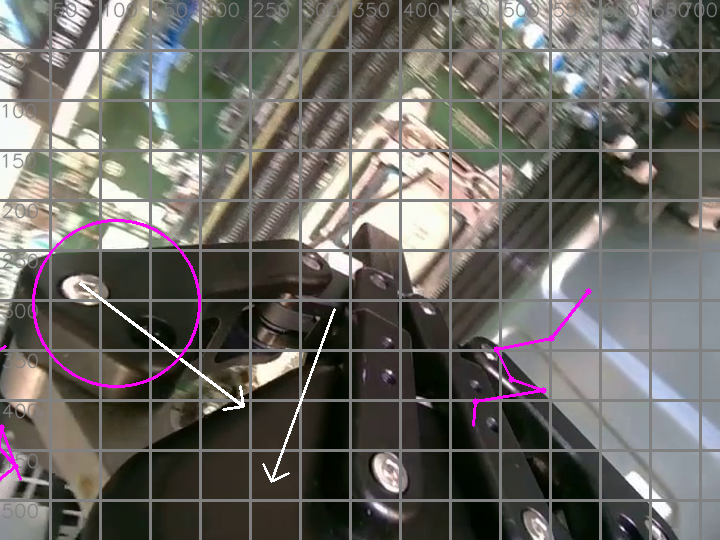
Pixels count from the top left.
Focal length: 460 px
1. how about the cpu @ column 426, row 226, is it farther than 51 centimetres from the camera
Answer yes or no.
No
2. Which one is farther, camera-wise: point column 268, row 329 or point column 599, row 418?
Point column 599, row 418, it's more distant.
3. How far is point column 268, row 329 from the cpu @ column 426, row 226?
Straight line: 11.9 centimetres.
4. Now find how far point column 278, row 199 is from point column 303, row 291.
roughly 9.3 centimetres
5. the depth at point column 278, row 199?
Somewhere near 18.7 centimetres.
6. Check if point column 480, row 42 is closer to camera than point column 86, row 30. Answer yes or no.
No
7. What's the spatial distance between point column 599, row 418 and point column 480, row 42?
Approximately 16.4 centimetres.
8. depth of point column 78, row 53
9.1 centimetres.
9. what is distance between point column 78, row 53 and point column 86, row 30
Approximately 0.5 centimetres.
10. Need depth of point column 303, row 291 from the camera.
Its depth is about 10.3 centimetres.
